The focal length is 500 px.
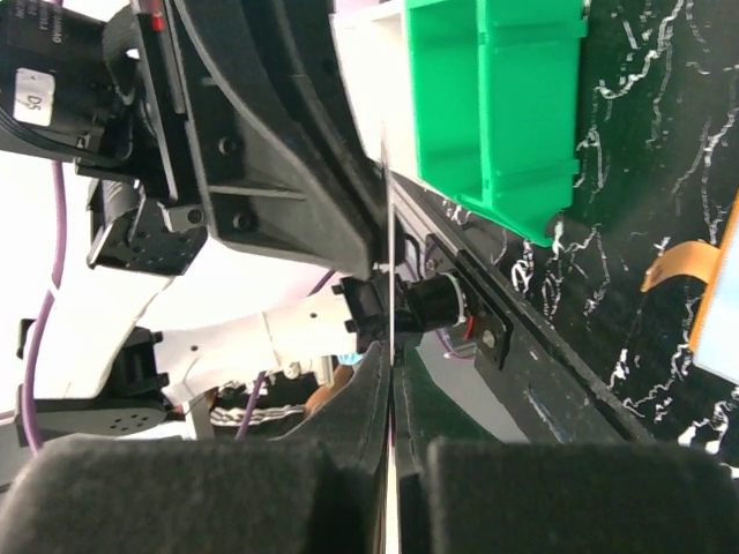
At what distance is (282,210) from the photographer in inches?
7.22

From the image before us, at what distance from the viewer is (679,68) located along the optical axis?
259 millimetres

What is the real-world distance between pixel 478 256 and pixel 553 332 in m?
0.14

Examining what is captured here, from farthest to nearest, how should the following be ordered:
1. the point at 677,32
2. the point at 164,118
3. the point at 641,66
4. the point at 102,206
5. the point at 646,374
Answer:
the point at 646,374 → the point at 102,206 → the point at 641,66 → the point at 677,32 → the point at 164,118

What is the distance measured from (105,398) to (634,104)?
1.544 feet

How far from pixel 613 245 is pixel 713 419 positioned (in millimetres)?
125

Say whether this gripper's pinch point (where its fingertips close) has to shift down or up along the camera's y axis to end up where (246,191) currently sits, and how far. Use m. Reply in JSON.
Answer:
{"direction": "up", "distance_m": 0.052}

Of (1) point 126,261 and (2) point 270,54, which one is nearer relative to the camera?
(2) point 270,54

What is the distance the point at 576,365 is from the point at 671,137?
205mm

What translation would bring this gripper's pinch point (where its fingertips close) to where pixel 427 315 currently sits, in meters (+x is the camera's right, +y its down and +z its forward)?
(0.059, 0.023, 0.413)

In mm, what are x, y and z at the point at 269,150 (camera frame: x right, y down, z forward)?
(-35, -44, 178)

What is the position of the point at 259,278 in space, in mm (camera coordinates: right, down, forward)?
(-183, 3, 850)

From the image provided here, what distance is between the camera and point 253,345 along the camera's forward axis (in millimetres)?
503

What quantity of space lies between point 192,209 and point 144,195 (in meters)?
0.09

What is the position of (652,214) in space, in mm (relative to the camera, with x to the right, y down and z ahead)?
(175, -39, 298)

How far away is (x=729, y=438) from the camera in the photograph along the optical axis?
27.9 centimetres

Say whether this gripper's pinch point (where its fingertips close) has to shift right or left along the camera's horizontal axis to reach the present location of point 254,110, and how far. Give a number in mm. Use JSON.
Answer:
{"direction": "left", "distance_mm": 44}

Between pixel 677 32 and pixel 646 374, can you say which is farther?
pixel 646 374

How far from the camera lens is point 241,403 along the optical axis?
70.6cm

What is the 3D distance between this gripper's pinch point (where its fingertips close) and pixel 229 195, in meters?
0.09

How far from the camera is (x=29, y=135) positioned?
0.24 m

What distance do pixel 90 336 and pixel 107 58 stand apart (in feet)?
0.73

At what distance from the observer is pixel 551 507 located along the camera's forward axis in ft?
0.10

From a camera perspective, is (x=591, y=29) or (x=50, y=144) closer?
(x=50, y=144)

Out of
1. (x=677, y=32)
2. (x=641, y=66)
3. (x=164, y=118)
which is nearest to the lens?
(x=164, y=118)

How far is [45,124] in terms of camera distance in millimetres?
233

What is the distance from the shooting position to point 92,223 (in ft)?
1.04
